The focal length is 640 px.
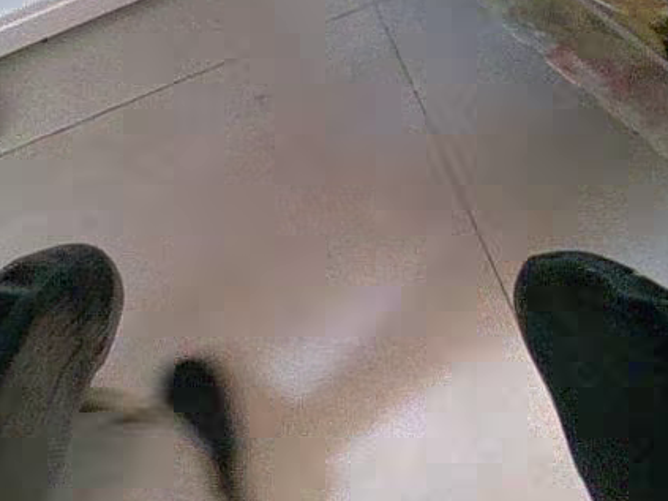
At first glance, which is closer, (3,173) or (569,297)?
(569,297)

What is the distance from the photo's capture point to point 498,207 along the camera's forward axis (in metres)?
0.654

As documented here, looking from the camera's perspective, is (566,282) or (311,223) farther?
(311,223)

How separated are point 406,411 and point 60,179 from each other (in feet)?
1.348

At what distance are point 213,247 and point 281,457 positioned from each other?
214mm

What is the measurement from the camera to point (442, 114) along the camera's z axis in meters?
0.651

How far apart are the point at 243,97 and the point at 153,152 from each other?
10.6 cm

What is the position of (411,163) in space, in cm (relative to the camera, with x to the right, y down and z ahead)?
(7.7, -8.8, 64.9)

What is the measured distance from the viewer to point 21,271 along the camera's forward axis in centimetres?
8.3

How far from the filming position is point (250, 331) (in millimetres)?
635

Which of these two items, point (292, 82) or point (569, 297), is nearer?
point (569, 297)

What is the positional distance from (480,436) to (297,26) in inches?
17.29

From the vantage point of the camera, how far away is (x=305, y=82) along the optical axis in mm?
639

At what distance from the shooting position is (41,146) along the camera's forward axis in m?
0.614

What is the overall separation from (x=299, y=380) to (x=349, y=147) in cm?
23.5

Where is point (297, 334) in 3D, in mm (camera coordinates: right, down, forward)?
(-37, 81, 637)

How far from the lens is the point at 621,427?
0.083 m

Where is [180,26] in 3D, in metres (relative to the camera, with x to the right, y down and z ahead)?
(-0.152, -0.223, 0.611)

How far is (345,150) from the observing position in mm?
646

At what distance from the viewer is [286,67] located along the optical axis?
25.05 inches

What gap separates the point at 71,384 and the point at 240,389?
56.6 cm
